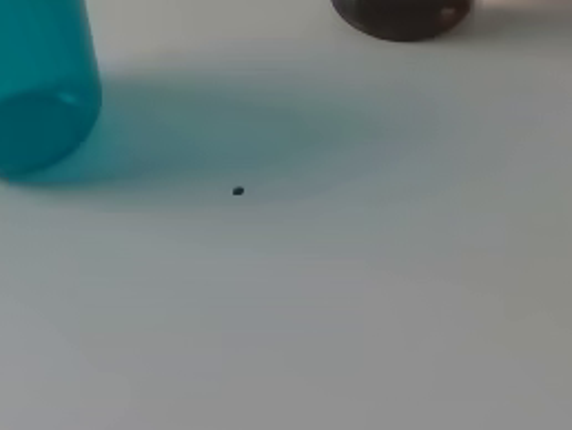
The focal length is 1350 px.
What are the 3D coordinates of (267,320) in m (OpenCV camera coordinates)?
(-0.006, 0.035, 0.456)

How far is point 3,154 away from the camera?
0.490 meters

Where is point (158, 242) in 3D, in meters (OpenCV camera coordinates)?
(-0.045, 0.010, 0.480)

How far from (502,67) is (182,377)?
0.185 meters

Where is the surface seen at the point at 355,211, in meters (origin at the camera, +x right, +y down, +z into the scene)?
(0.025, -0.001, 0.485)

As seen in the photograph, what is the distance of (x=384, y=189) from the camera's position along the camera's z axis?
19.36 inches

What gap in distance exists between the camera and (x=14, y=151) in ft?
1.609

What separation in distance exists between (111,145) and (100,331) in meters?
0.084

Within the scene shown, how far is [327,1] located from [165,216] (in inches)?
5.10

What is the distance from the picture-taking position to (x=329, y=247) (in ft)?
1.559

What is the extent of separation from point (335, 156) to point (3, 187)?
4.78 inches

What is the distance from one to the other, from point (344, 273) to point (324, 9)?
0.138m

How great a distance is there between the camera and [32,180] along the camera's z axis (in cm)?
50.0

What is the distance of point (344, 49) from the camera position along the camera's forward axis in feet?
1.772

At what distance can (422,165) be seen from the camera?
0.499m

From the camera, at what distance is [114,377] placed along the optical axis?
0.444m

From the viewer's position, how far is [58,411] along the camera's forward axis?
0.437m
